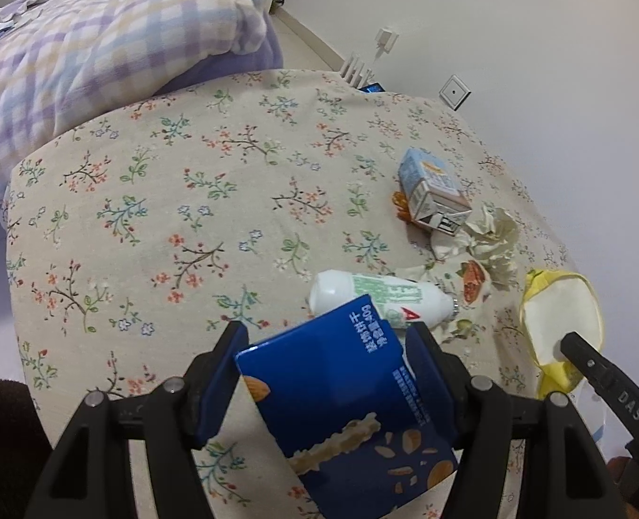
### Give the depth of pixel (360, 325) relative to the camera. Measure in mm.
About 101 millimeters

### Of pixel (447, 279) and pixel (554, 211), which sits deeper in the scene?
Pixel (554, 211)

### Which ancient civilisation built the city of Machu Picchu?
The Inca built Machu Picchu.

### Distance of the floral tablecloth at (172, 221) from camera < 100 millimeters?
No

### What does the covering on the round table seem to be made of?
It seems to be made of fabric.

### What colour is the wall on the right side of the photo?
White or very pale lilac

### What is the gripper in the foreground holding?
A blue box

